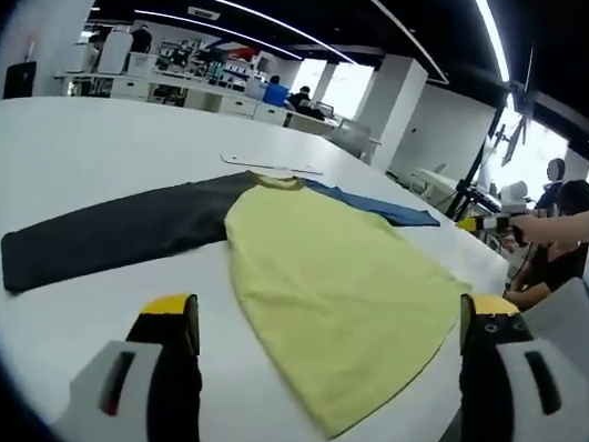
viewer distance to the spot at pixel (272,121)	243 centimeters
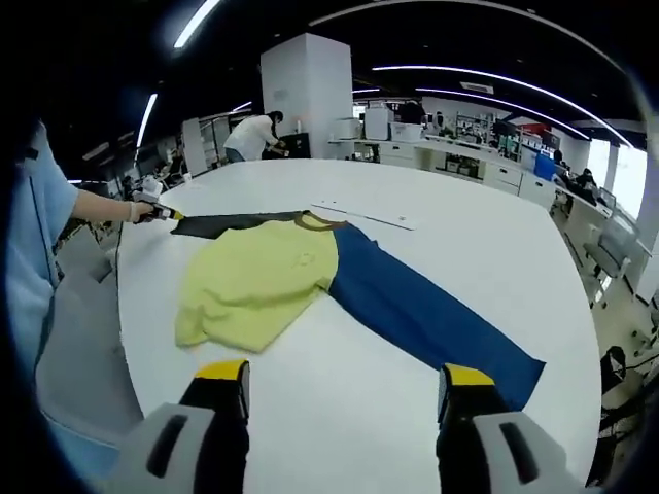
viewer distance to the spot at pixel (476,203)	58 centimeters
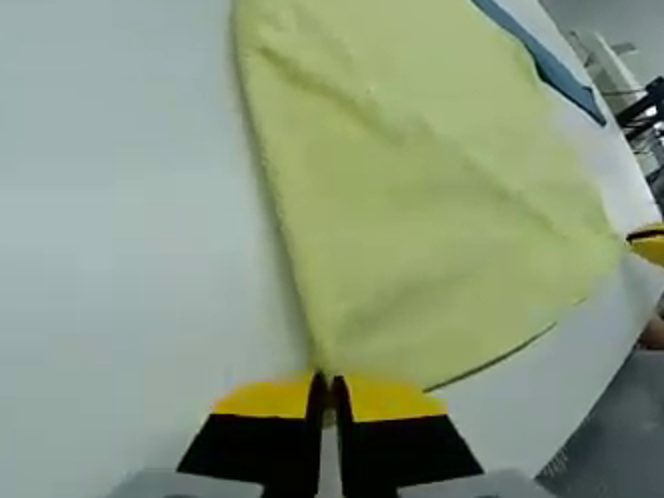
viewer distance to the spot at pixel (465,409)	16 centimeters
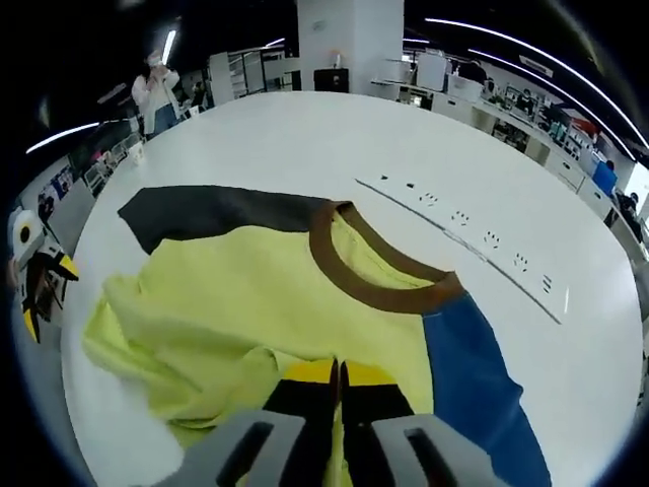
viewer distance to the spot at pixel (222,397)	9 centimeters
